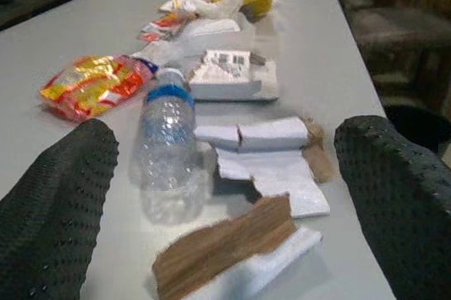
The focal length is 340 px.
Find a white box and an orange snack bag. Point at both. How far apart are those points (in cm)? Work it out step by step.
White box: at (230, 72), depth ≈ 37.4 cm
Orange snack bag: at (94, 84), depth ≈ 38.5 cm
Offset in the image plane ≈ 15.2 cm
Depth offset = 38.5 - 37.4 = 1.1 cm
Distance = sqrt(offset in the image plane^2 + depth offset^2) = sqrt(15.2^2 + 1.1^2) = 15.2 cm
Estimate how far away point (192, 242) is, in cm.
18.3
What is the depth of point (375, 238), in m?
0.080
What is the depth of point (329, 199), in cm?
23.5
